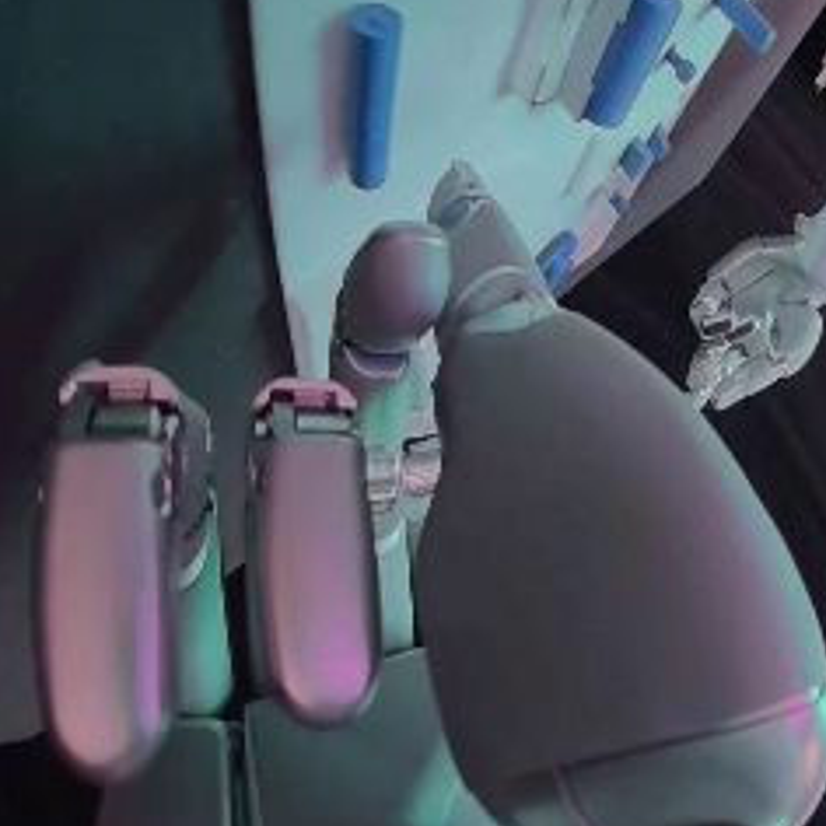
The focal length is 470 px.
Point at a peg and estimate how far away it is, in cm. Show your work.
Pixel: (372, 96)
Endpoints: (372, 5), (372, 187)
Apparent size = 187 - 5 = 182 px
Actual size ~ 4.6 cm
Distance from the camera = focal length * actual size / apparent size = 470 * 4.6 / 182 = 11.9 cm
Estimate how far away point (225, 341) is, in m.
0.175
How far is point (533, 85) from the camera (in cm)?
18.2
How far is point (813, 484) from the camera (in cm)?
106.6
